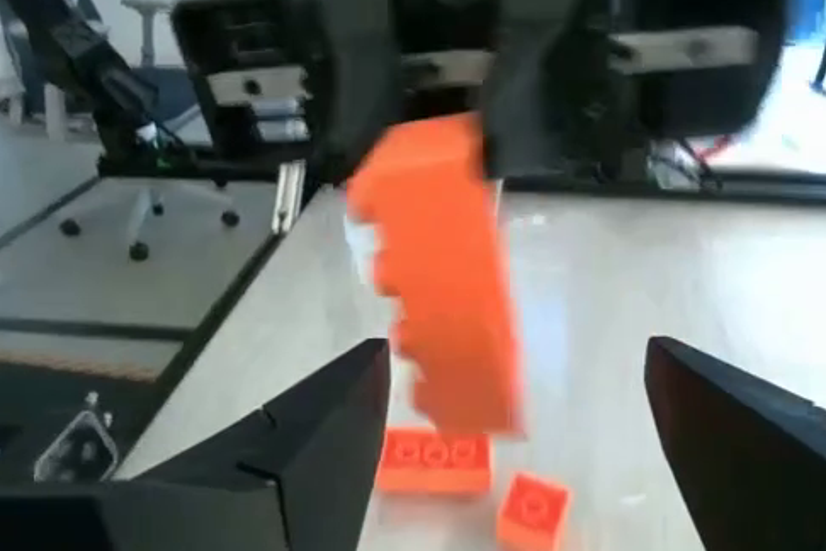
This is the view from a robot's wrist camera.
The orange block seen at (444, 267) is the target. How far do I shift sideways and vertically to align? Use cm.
Correction is 1.7 centimeters left and 2.1 centimeters up.

